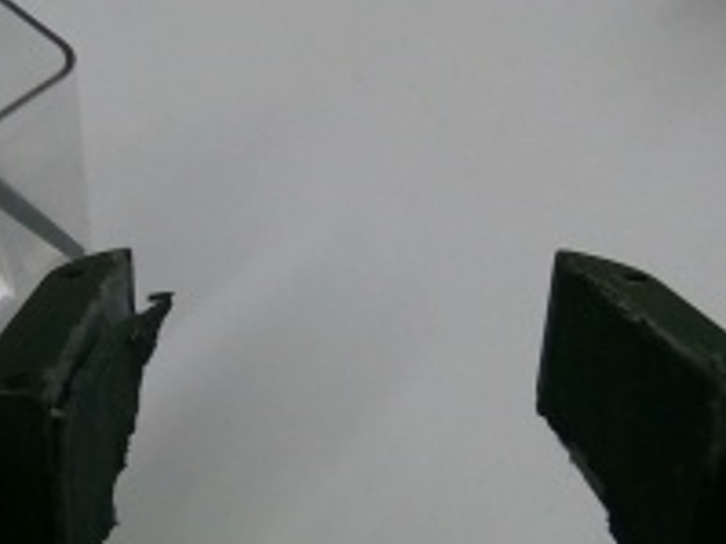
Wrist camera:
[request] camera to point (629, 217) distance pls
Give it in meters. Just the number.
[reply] 0.29
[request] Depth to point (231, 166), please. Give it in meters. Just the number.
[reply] 0.27
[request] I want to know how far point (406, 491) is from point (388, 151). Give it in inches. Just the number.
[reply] 5
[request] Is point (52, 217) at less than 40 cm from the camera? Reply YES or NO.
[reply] YES
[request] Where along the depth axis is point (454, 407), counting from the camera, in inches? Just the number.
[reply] 9
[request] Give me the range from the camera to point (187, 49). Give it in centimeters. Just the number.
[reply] 29
